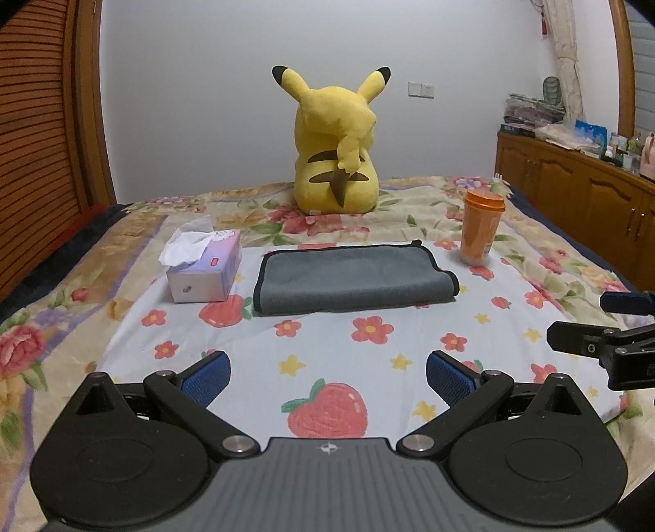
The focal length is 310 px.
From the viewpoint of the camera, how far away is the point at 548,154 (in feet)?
4.088

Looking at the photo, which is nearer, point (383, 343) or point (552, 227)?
point (383, 343)

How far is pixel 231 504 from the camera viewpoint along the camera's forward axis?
0.133 feet

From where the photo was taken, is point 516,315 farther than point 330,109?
No

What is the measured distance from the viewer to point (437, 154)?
173.7 centimetres

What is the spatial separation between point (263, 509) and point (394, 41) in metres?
1.978

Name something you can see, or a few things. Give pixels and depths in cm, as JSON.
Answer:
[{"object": "orange cup", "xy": [481, 227], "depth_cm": 49.3}, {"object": "grey towel", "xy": [352, 278], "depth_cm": 46.6}, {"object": "wooden cabinet", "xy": [573, 192], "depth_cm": 112.2}, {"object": "tissue box", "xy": [205, 266], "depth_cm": 41.5}, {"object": "yellow plush toy", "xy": [336, 152], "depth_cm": 73.2}]

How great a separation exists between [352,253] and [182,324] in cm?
31.6

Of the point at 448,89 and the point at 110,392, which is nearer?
the point at 110,392

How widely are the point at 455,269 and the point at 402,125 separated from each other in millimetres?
1455

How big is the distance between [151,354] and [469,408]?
37.8 cm

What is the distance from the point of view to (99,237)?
628mm

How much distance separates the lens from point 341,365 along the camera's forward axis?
33.5 centimetres

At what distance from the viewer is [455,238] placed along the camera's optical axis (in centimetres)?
67.7

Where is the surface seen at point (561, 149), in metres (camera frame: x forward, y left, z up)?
(1.129, -1.198, 0.699)

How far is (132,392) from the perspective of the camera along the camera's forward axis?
83mm

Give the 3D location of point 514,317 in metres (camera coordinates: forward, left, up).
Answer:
(0.398, -0.276, -0.051)

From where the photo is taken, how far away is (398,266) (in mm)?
505
